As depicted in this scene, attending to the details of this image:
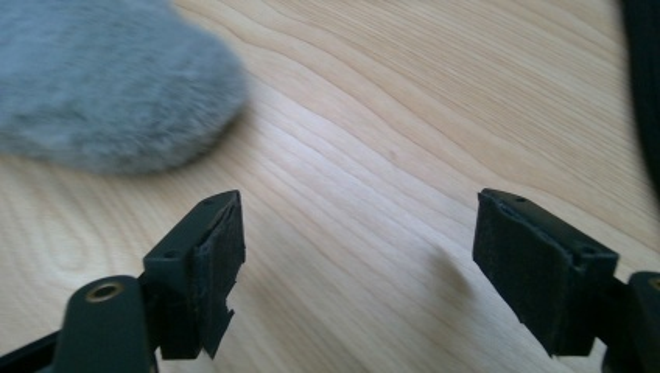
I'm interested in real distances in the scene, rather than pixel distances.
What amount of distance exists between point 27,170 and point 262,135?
0.299 feet

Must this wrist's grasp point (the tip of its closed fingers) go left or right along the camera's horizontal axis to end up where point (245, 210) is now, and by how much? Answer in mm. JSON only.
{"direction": "left", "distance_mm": 39}

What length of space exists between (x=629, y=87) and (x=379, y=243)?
0.136 m

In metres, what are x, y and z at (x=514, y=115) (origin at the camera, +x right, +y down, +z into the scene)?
(0.079, -0.030, 0.143)

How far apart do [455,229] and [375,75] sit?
7.9 cm

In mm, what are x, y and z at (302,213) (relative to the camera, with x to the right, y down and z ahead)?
(-10, 10, 121)

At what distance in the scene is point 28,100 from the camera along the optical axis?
4.17 inches

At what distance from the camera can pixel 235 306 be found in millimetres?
106

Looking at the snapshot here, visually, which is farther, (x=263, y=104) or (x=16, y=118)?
(x=263, y=104)

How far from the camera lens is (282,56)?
0.161m

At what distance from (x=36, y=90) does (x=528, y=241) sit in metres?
0.146

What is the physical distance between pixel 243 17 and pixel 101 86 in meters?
0.091

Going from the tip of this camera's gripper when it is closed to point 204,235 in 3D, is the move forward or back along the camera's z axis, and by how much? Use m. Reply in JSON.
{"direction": "back", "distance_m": 0.043}

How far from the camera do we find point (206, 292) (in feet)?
0.218

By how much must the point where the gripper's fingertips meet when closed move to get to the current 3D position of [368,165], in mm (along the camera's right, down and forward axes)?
(6, -15, 19)

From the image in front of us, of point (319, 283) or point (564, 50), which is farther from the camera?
point (564, 50)

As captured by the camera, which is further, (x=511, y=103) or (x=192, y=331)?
(x=511, y=103)

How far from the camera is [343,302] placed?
107 mm

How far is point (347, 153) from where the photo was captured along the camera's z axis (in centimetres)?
13.4

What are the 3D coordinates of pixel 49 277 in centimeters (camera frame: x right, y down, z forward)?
(-9.2, 3.0, 11.0)

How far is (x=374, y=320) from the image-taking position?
0.104 metres

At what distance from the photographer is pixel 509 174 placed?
129 millimetres

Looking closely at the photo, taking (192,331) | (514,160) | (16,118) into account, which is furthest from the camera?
(514,160)

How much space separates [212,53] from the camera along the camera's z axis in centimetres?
12.6

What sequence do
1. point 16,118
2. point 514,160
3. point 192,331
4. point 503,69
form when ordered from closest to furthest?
point 192,331 → point 16,118 → point 514,160 → point 503,69

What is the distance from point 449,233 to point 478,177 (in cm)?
2.7

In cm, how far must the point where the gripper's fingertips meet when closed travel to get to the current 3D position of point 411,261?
2.6
